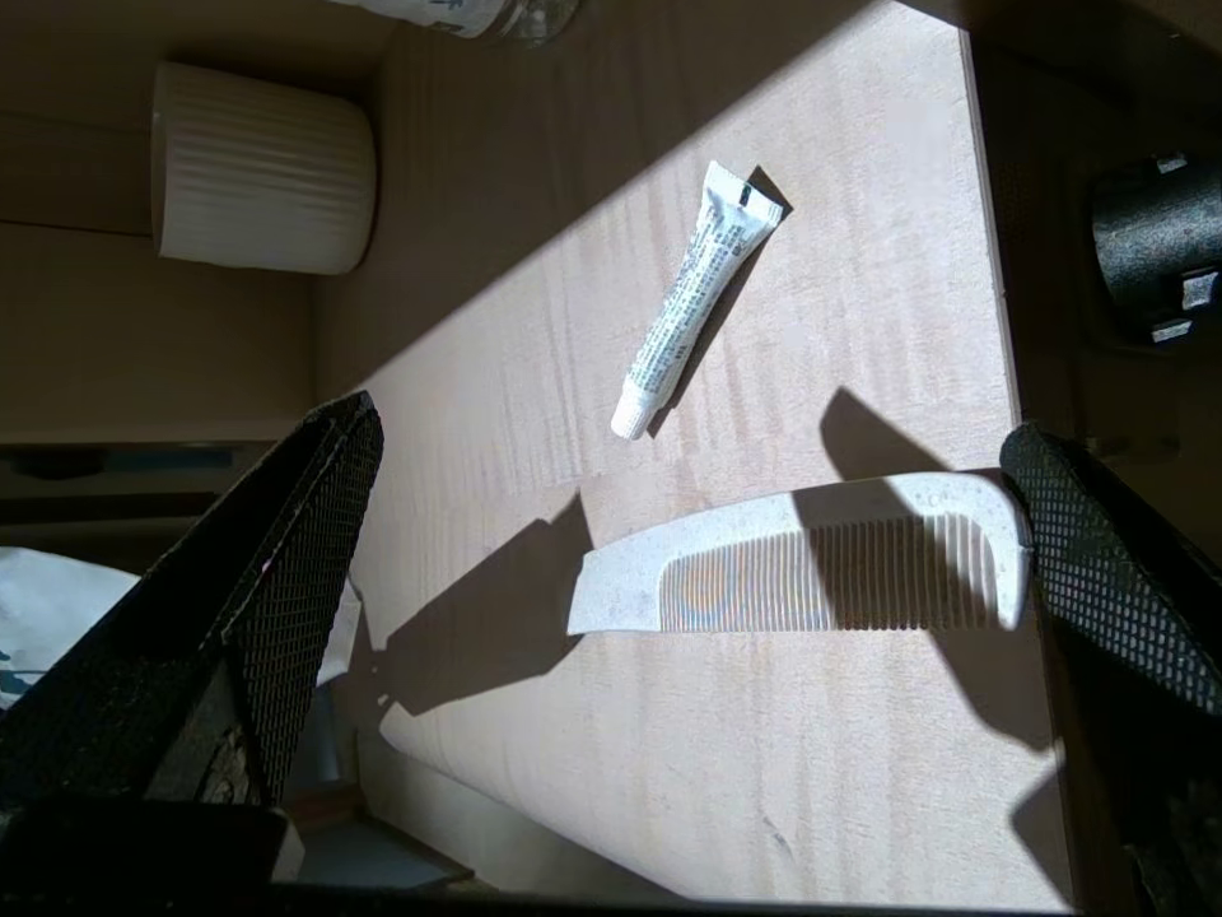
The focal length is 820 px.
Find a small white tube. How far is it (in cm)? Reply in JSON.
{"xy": [694, 298], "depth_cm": 18.9}
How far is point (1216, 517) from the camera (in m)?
0.184
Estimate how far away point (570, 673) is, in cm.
26.3
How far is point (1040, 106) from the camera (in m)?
0.150
